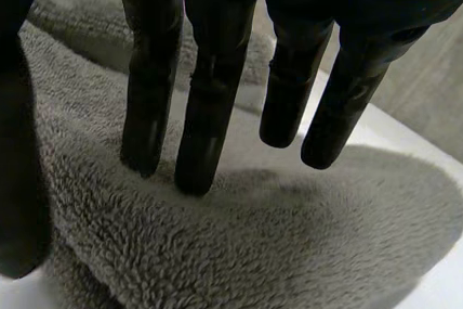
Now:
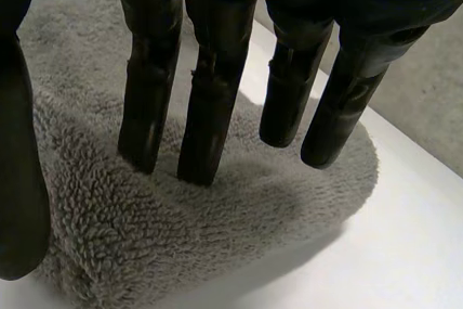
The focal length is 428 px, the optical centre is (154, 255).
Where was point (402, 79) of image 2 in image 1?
out of view
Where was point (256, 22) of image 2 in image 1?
hidden
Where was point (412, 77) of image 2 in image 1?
out of view
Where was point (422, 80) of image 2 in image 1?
out of view
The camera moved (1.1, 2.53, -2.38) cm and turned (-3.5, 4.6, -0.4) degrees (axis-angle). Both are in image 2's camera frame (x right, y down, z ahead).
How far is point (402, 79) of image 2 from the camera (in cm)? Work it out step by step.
In image 1: out of view, so can't triangulate
Depth by eye ≈ 60.2 cm
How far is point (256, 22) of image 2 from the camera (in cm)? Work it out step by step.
In image 1: hidden, so can't triangulate
Depth by eye ≈ 71.5 cm
